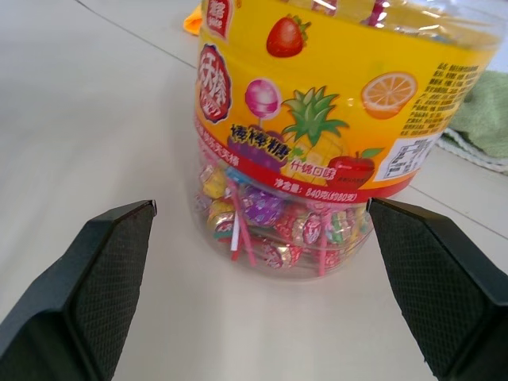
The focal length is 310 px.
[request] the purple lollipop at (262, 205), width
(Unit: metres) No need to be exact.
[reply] 0.02 m.
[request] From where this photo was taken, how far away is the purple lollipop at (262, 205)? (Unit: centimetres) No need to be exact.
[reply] 15 cm.
